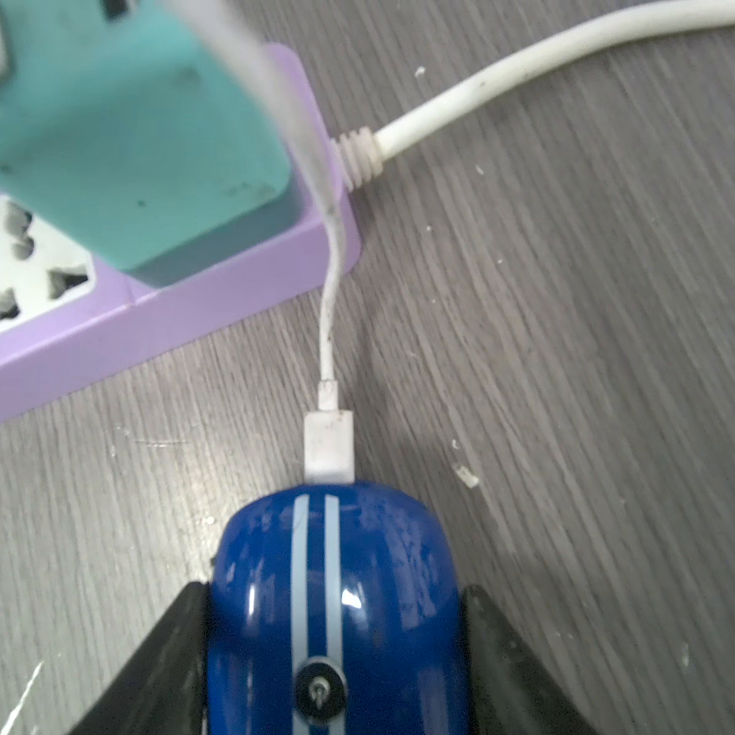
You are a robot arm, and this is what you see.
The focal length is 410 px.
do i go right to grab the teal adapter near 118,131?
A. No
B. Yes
A

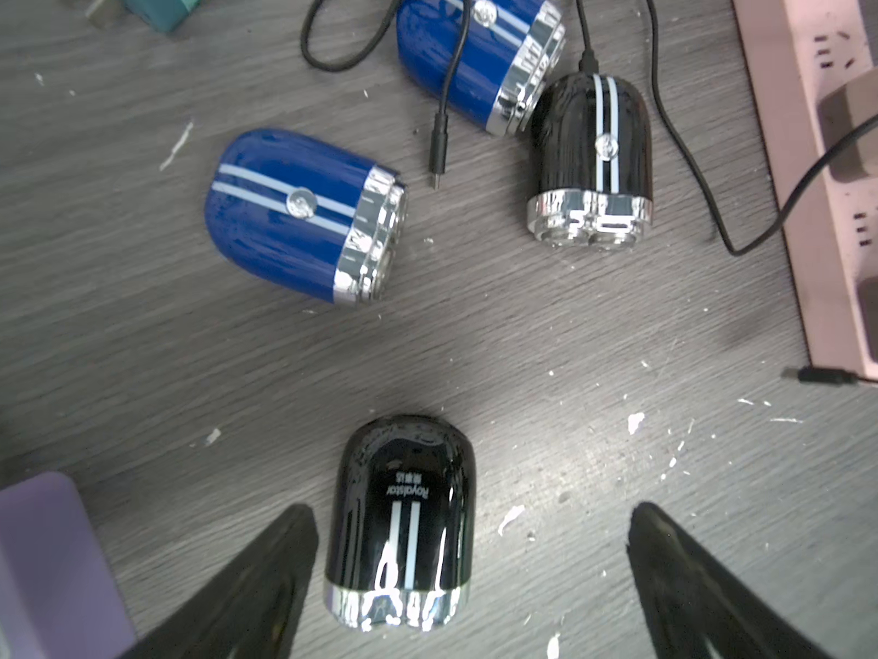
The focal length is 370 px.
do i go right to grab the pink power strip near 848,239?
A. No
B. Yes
B

